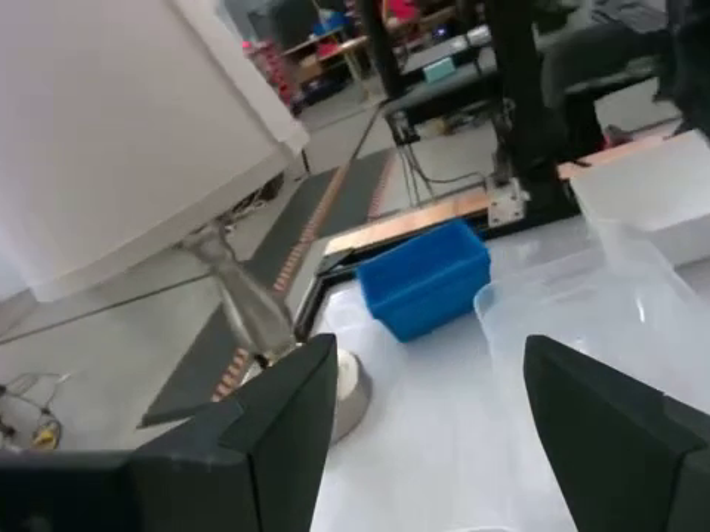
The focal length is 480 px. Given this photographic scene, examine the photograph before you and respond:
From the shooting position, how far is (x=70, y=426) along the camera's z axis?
2.739m

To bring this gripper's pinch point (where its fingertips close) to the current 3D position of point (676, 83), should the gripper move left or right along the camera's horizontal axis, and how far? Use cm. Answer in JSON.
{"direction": "right", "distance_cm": 13.4}

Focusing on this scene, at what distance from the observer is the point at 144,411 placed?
2527 mm

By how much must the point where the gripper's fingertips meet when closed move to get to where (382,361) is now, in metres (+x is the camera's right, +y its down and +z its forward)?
(0.016, 0.096, 0.471)

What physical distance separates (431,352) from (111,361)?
3.154 m

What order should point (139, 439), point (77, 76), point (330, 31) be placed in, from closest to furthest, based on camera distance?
point (77, 76) < point (139, 439) < point (330, 31)

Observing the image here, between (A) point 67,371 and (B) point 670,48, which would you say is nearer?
(B) point 670,48

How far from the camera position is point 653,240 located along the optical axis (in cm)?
46.2

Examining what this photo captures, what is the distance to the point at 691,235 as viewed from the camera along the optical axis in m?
0.454

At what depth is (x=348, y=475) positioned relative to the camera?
18.20 inches

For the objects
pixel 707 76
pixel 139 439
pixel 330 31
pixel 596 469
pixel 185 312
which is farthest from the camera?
pixel 330 31

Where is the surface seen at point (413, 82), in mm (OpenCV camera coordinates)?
(137, -426, 1105)

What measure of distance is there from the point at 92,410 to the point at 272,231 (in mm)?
1660

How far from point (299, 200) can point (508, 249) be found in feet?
11.449

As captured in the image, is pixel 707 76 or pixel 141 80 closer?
pixel 707 76

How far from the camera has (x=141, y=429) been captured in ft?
7.852

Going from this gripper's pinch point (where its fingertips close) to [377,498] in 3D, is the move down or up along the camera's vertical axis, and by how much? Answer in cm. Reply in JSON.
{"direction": "down", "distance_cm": 18.9}

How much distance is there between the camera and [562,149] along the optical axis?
0.599 m

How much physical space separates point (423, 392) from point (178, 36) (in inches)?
15.34

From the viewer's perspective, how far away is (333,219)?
3343 millimetres

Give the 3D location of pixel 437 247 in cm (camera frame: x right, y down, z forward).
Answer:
(11.1, -2.5, 64.2)

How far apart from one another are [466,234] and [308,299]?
293 mm

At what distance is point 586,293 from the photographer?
512mm

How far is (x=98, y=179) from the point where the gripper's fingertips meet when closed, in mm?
296

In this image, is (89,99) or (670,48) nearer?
(670,48)

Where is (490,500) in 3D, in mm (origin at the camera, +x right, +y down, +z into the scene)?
(109, 189, 375)

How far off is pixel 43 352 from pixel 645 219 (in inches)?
170.95
